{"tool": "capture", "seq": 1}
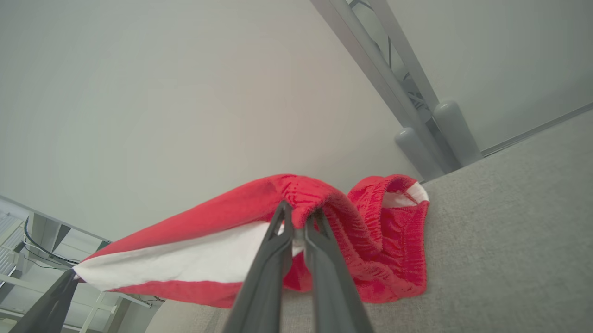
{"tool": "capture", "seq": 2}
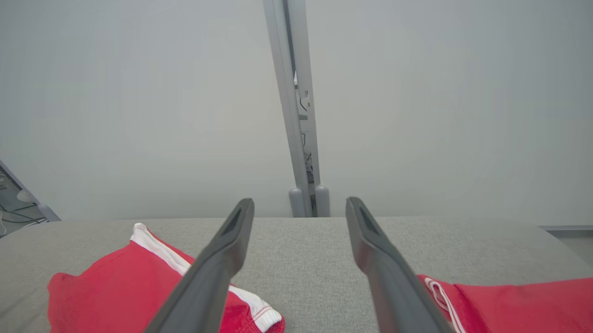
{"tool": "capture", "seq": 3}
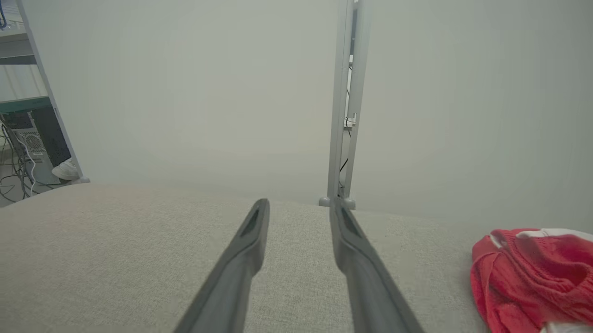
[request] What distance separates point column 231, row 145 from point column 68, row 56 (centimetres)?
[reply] ~57.6 cm
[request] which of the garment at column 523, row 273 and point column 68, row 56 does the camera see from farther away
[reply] point column 68, row 56
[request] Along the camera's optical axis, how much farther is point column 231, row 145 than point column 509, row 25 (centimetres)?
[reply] ~25.0 cm
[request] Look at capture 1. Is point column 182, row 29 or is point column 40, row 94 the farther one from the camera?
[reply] point column 40, row 94
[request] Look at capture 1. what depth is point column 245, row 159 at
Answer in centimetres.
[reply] ~50.2 cm
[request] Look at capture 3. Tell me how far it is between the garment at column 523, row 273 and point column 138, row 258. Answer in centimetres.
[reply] ~42.5 cm
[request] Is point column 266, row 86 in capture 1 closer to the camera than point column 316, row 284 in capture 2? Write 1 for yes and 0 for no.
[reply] 0
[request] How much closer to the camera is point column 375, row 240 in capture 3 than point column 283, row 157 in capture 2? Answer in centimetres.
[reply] 27.4 cm
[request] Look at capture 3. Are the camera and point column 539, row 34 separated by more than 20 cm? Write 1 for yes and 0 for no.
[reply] 1
